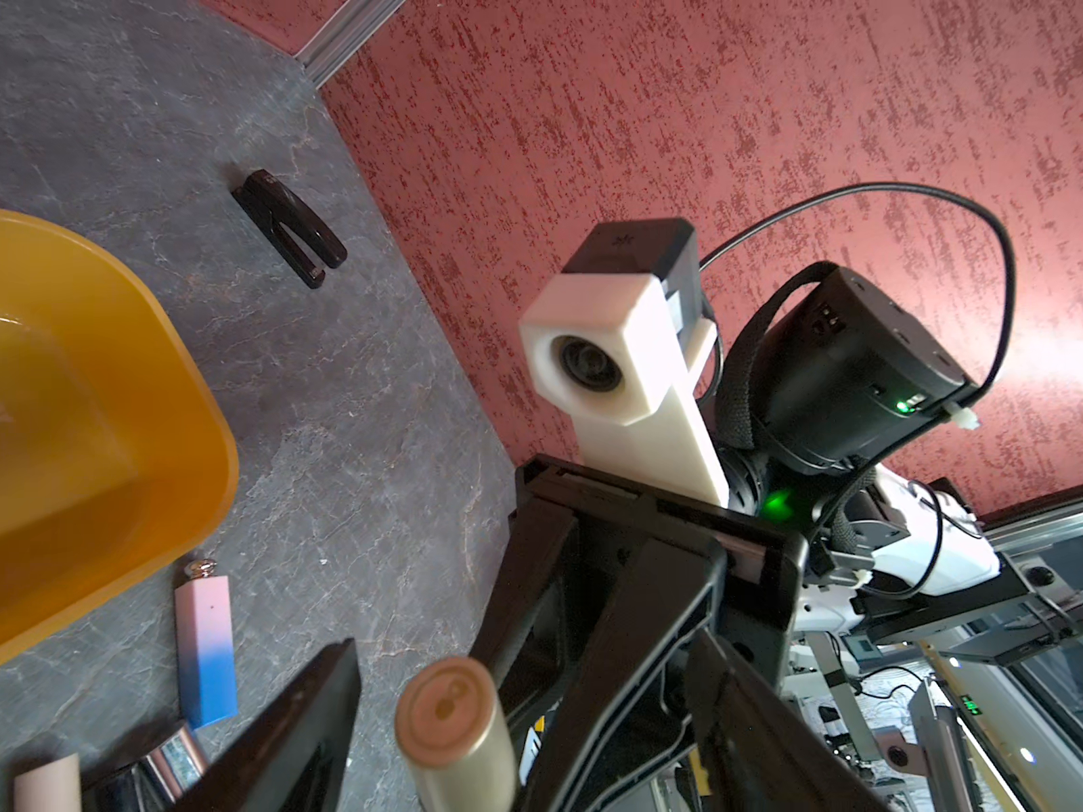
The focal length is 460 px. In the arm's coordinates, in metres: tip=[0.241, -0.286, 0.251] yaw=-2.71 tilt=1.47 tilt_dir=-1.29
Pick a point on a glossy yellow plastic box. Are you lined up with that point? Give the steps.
Glossy yellow plastic box: at (56, 444)
Going straight down, the gripper lands at: (495, 670)
Offset right in the image ≈ -0.081 m
Offset up in the image ≈ 0.133 m
Image right, in the arm's axes = (cos(yaw), sin(yaw)) = (cos(-2.71), sin(-2.71)) = (-0.908, -0.418)
Image up, in the arm's axes = (-sin(yaw), cos(yaw)) = (0.418, -0.908)
Move = offset right × image right + offset up × image up = -0.081 × (-0.908, -0.418) + 0.133 × (0.418, -0.908) = (0.129, -0.087) m
New position = tip + move = (0.241, -0.286) + (0.129, -0.087) = (0.370, -0.373) m
Distance to move = √(0.129² + (-0.087)²) = 0.156 m
Lined up (within 0.02 m)? 0.156 ≥ 0.02, so no
